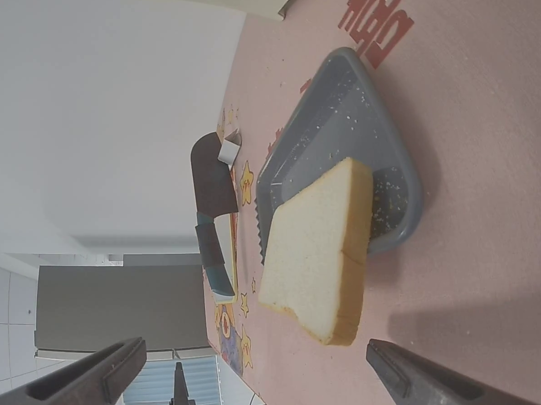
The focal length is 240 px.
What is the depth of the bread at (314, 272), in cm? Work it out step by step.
Physical span ≈ 7.9 cm
Opposite edges: (305, 329), (331, 169)
Span in pixels = √((331 − 305)² + (329 − 169)²) = 162 px
Depth = focal length × physical span ÷ span in pixels = 240 × 7.9 ÷ 162 = 11.7 cm
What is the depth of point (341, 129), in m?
0.12
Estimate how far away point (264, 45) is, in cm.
25.2
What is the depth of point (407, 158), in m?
0.07
